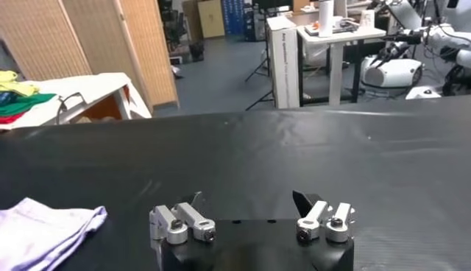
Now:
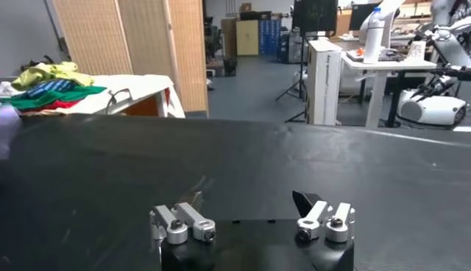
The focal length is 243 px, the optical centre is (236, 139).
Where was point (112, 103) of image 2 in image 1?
[62, 111]
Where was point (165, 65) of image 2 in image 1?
[125, 59]
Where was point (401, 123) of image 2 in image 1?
[366, 89]
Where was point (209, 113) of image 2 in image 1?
[179, 103]
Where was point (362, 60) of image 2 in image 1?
[318, 34]
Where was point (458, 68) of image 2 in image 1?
[407, 33]
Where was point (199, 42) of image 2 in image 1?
[156, 30]
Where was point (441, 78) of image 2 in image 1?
[396, 42]
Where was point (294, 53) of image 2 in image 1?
[259, 30]
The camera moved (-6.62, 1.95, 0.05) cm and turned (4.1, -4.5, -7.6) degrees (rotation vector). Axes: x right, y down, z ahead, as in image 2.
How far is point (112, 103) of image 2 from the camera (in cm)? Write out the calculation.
In image 1: (62, 111)
Lens distortion: small
Without the rotation = (62, 111) rotated by (-4.1, 4.5, 7.6) degrees = (94, 109)
Parallax in x = 94 - 112 = -18 px
Pixels from centre = 94 - 236 = -142 px
Depth = (focal length * move right - pixels from centre * move ahead) / parallax = (243 * (-6.62) - (-142) * 0.05) / (-18) = (-1608.66 - (-7.1)) / (-18) = -1601.56 / (-18) = 89.0 cm
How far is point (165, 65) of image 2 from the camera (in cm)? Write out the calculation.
In image 1: (125, 59)
Lens distortion: small
Without the rotation = (125, 59) rotated by (-4.1, 4.5, 7.6) degrees = (159, 68)
Parallax in x = 159 - 165 = -6 px, too small to triangulate
Depth by eye ≈ 220.2 cm
